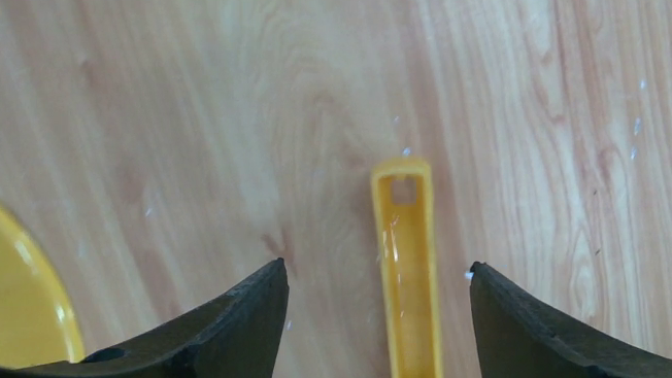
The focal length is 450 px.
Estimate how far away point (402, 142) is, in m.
0.188
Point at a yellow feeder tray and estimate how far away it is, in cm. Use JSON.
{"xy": [6, 315], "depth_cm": 19.9}
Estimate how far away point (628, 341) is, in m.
0.202
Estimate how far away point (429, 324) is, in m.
0.198
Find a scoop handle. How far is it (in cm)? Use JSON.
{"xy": [401, 176], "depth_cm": 18.4}
